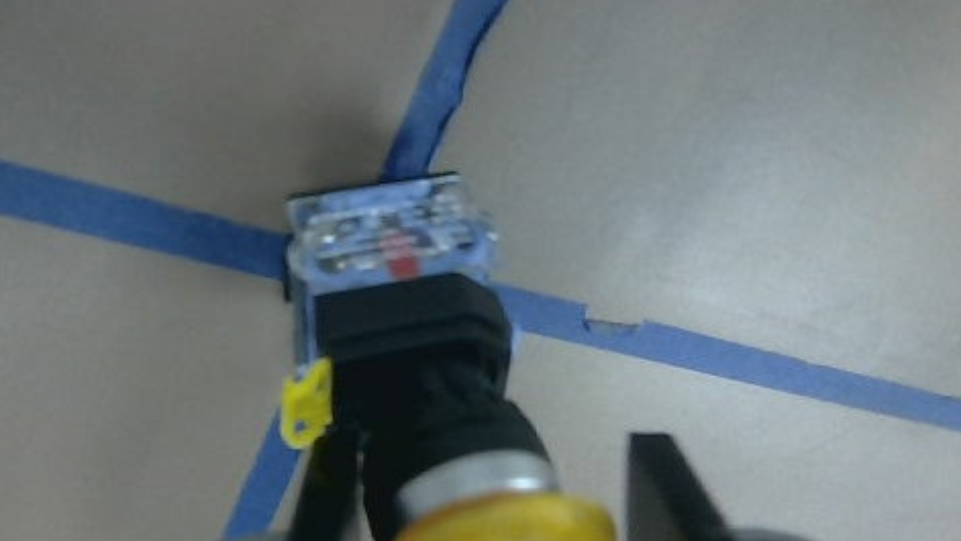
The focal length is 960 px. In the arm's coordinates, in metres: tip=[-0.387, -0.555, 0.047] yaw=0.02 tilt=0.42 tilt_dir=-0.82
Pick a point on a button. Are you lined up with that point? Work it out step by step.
Button: pixel (413, 382)
Spot straight below the gripper: (497, 485)
Error right in the image ≈ -0.014 m
Error up in the image ≈ 0.021 m
Image right, in the arm's axes = (cos(yaw), sin(yaw)) = (cos(0.02), sin(0.02)) = (1.000, 0.020)
Image up, in the arm's axes = (-sin(yaw), cos(yaw)) = (-0.020, 1.000)
Move = error right · image right + error up · image up = -0.014 · (1.000, 0.020) + 0.021 · (-0.020, 1.000) = (-0.014, 0.021) m
New position = tip + move = (-0.387, -0.555) + (-0.014, 0.021) = (-0.401, -0.534) m
Length of the move = √((-0.014)² + 0.021²) = 0.025 m
Lined up (within 0.02 m)? 0.025 ≥ 0.02, so no
